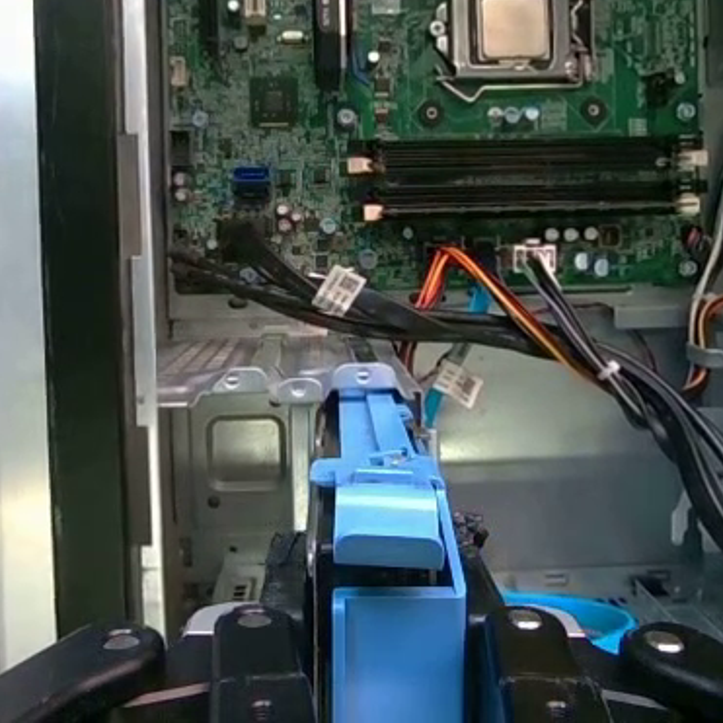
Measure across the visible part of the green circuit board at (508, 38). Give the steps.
Actual size: about 24.4 cm
Edge pixels: (168, 38), (696, 38)
Size in the image = 696 - 168 = 528 px
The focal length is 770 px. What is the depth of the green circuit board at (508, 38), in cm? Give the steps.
Distance = focal length * actual size / size in the image = 770 * 24.4 / 528 = 35.6 cm
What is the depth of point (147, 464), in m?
0.20
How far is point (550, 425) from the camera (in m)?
0.38
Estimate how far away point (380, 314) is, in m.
0.29
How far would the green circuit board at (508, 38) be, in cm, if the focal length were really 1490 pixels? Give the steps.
Distance = focal length * actual size / size in the image = 1490 * 24.4 / 528 = 68.9 cm
